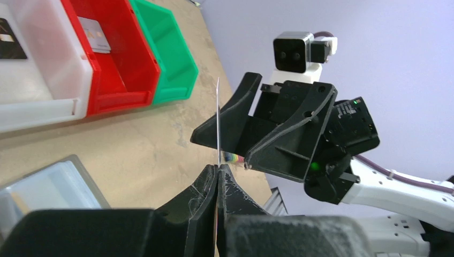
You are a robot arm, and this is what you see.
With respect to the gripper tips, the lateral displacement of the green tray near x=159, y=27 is 14 centimetres to the left.
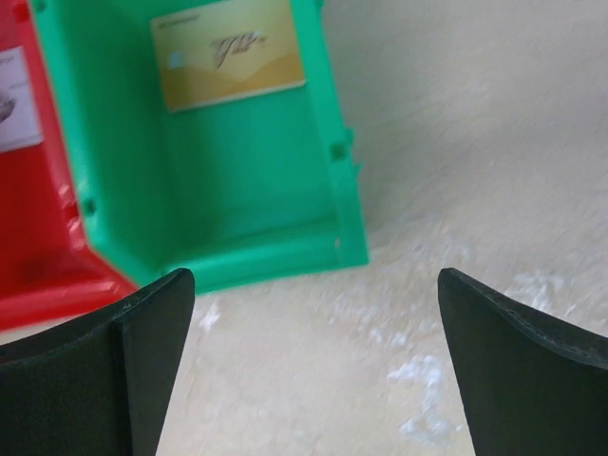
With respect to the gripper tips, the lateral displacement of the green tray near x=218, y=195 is 6 centimetres to the left.
